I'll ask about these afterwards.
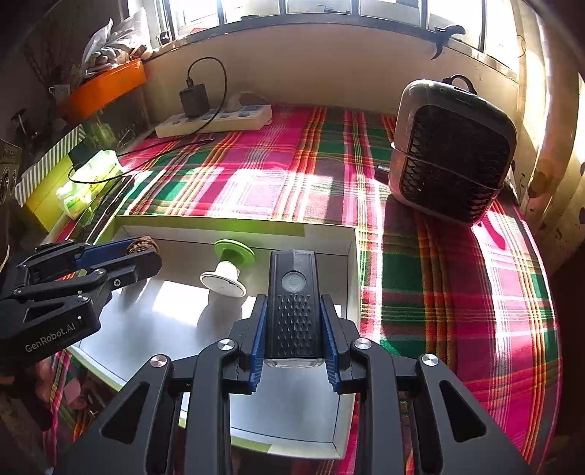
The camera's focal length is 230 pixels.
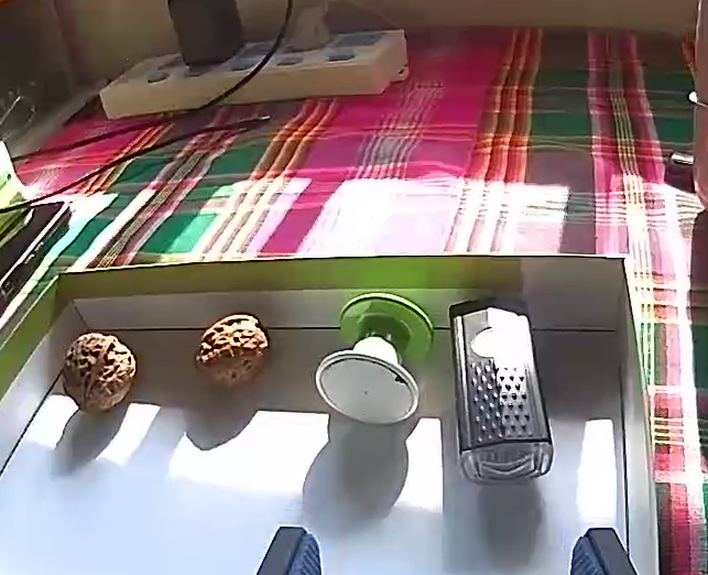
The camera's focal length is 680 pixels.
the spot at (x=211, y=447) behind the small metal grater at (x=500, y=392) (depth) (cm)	3.7
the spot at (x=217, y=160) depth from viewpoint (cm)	43.0
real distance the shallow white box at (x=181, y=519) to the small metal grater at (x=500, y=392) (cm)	11.4
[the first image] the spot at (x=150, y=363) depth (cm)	6.0
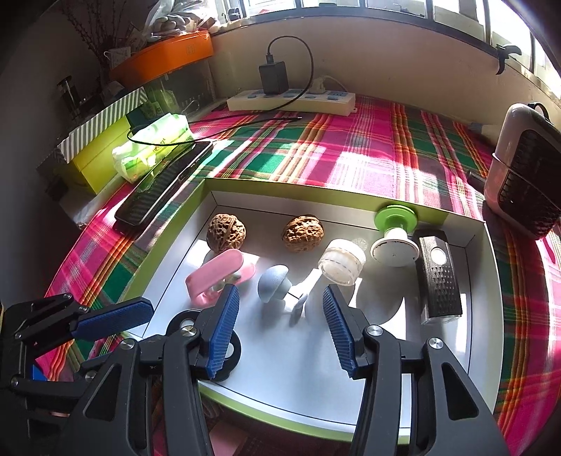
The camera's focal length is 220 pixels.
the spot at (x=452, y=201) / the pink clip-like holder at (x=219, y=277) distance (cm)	23.1
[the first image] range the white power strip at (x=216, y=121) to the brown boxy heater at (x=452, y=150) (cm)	36.9
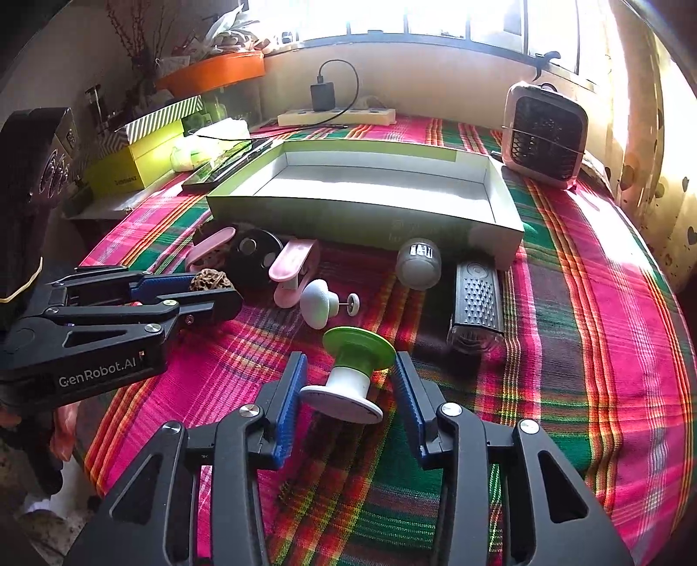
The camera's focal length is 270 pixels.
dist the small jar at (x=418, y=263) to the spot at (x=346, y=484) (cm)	11.8
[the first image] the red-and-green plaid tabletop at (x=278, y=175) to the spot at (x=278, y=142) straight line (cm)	9.1
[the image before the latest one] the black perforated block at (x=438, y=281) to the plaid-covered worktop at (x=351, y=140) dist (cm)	20.9
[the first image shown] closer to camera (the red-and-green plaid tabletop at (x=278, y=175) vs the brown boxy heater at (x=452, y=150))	brown boxy heater
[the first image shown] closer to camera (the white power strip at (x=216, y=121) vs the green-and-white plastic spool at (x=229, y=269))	green-and-white plastic spool
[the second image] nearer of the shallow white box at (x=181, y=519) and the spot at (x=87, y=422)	shallow white box at (x=181, y=519)
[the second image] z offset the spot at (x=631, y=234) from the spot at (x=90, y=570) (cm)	8.6
